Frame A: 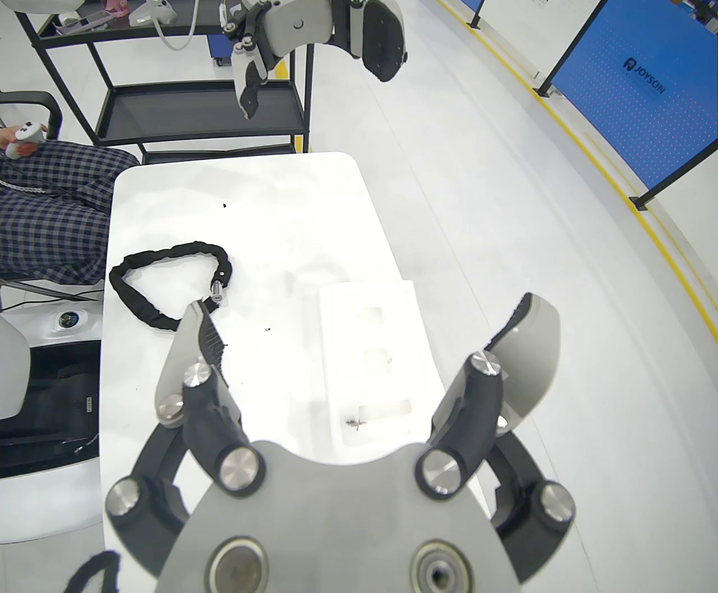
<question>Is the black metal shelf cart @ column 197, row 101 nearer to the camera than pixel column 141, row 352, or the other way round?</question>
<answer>Pixel column 141, row 352, I think.</answer>
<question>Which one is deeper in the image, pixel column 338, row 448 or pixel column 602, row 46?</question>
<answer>Pixel column 602, row 46 is farther.</answer>
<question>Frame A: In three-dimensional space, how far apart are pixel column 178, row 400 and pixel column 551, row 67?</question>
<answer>I get 388.9 cm.</answer>
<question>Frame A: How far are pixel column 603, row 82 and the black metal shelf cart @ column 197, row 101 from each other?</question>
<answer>Around 319.2 cm, point to point.</answer>
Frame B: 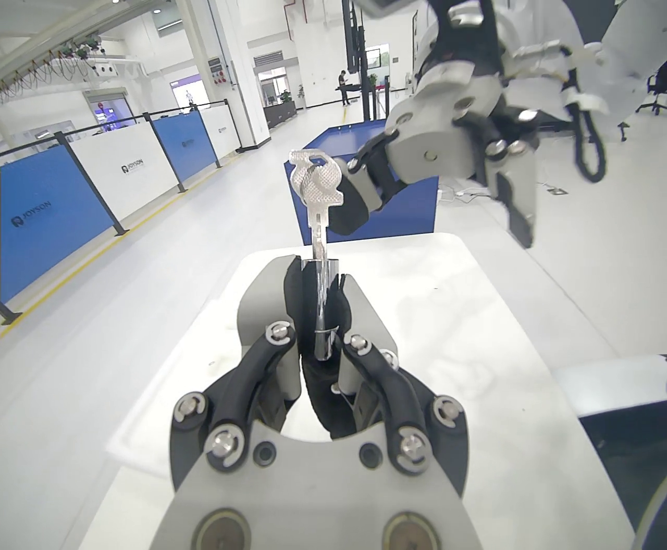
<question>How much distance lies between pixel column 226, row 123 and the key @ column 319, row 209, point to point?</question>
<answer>Best guess: 639.4 cm.</answer>
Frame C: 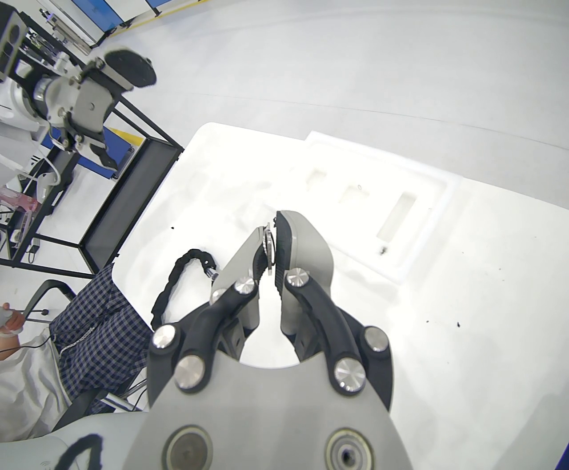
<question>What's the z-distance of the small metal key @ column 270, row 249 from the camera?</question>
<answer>Roughly 10.9 cm.</answer>
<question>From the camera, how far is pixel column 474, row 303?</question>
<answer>I'd say 30.1 cm.</answer>
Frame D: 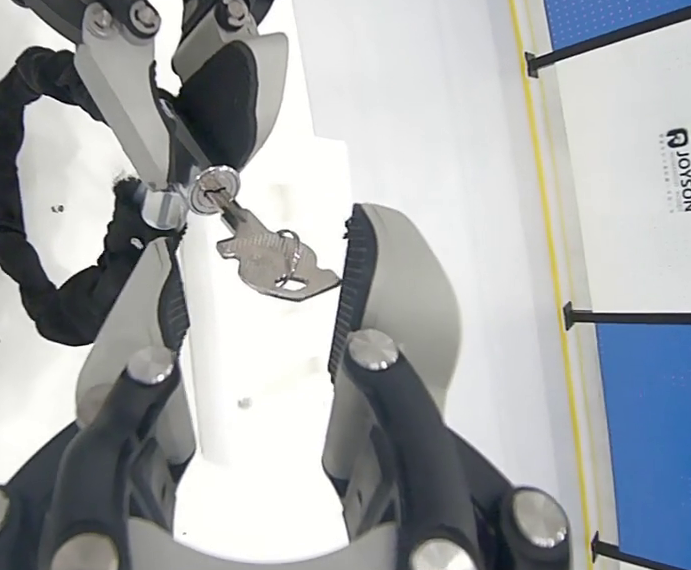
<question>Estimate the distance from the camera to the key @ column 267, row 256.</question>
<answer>The key @ column 267, row 256 sits about 12.1 cm away.</answer>
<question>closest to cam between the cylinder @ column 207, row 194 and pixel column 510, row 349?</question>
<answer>The cylinder @ column 207, row 194 is closer to the camera.</answer>
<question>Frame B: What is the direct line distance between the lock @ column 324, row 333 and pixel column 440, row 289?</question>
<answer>Best guess: 45.3 cm.</answer>
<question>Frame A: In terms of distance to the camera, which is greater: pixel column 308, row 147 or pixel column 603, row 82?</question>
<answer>Pixel column 603, row 82 is deeper.</answer>
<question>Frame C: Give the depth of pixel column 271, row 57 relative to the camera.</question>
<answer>Looks like 169.2 cm.</answer>
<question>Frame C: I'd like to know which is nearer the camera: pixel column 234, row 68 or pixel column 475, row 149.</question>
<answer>The closer one is pixel column 475, row 149.</answer>
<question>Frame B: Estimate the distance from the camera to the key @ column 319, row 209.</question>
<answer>Approximately 11.6 cm.</answer>
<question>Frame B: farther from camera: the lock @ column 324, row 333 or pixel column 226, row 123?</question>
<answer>Pixel column 226, row 123 sits farther back.</answer>
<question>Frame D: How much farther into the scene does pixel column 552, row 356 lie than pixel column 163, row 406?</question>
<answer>Pixel column 552, row 356 is 264.1 cm farther back.</answer>
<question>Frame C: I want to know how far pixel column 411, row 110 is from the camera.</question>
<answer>106.5 cm.</answer>
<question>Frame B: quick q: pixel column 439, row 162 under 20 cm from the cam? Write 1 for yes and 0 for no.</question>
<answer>1</answer>
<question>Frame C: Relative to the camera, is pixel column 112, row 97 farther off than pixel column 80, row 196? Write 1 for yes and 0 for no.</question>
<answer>0</answer>
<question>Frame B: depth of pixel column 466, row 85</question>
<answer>Pixel column 466, row 85 sits about 14.4 cm away.</answer>
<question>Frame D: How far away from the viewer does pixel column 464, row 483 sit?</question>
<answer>7.4 cm, roughly.</answer>
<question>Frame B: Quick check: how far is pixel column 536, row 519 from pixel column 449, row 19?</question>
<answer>Somewhere around 42.8 cm.</answer>
